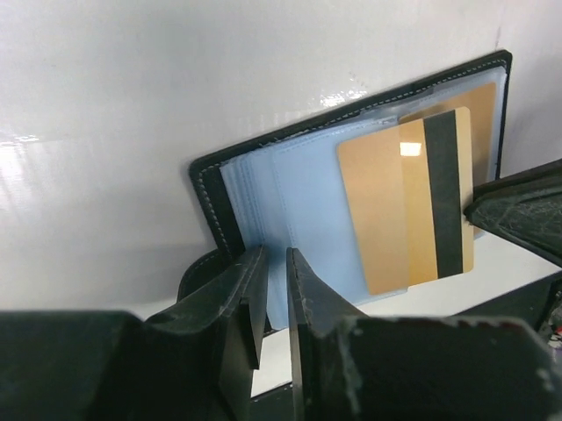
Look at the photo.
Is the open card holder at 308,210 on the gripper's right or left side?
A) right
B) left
A
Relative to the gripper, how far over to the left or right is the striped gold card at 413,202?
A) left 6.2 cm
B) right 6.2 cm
B
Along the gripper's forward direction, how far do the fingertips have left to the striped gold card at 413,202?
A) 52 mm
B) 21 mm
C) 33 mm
B
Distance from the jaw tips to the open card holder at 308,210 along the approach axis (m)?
0.012 m
